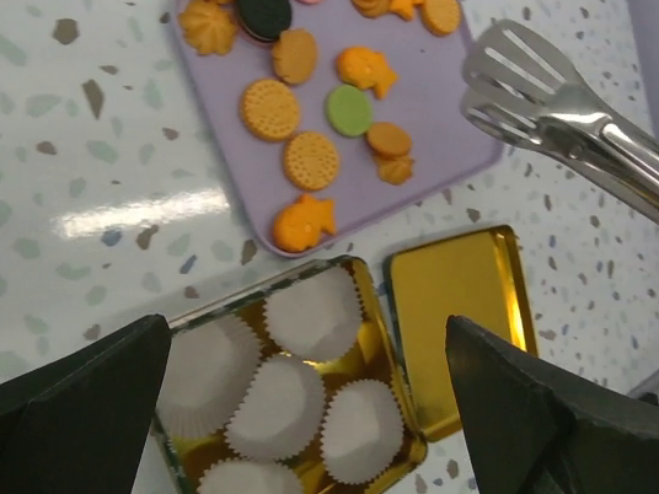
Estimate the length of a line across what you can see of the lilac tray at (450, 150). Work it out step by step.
Physical size: about 19.1 cm
Opposite edges: (313, 4), (387, 214)
Size in pixels = sqrt((387 - 313)^2 + (214 - 4)^2) = 223 px
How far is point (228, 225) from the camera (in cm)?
35.4
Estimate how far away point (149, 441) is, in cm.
31.2
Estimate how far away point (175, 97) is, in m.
0.341
